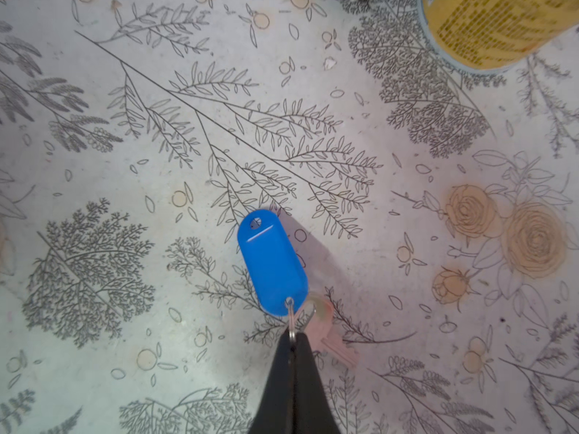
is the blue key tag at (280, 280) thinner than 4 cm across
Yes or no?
Yes.
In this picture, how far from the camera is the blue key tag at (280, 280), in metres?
0.110 m.
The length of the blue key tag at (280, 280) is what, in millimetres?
41 mm.
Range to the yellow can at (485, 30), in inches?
4.6 in.
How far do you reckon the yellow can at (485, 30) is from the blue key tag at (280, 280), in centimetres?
14.5 cm.
